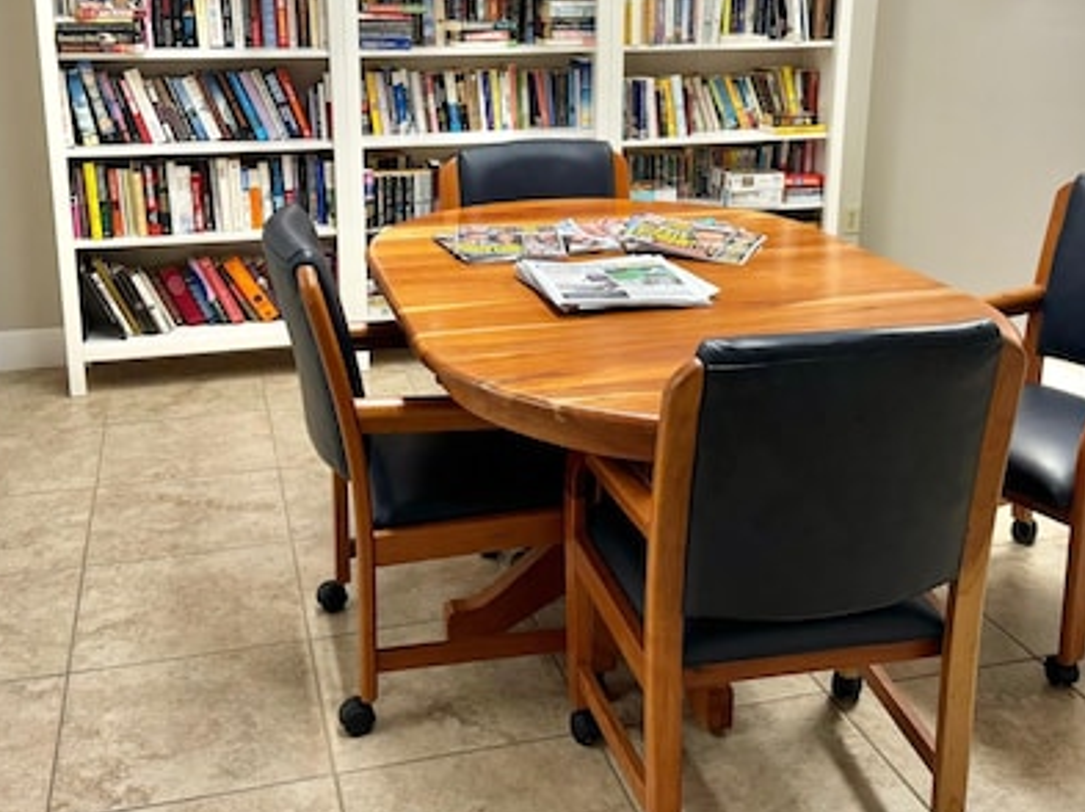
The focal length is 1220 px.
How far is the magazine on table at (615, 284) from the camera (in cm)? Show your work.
Opposite edges: (529, 287), (704, 280)
Real size ≈ 34.3 cm
Size in the image = √((704 − 529)² + (287 − 280)²) = 175 px
Distance = focal length × real size / size in the image = 1220 × 34.3 / 175 = 239.1 cm
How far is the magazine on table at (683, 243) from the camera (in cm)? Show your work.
Opposite edges: (621, 228), (761, 247)
Real size ≈ 32.5 cm
Size in the image = √((761 − 621)² + (247 − 228)²) = 141 px
Distance = focal length × real size / size in the image = 1220 × 32.5 / 141 = 281.2 cm
